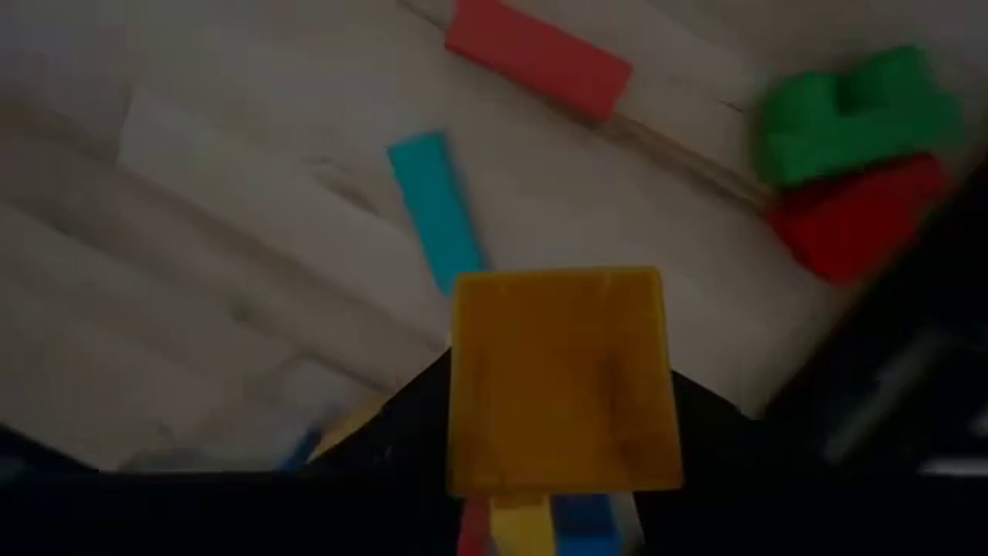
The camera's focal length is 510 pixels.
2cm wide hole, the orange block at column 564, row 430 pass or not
No.
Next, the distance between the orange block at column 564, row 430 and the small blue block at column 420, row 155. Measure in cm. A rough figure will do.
Close to 18cm.
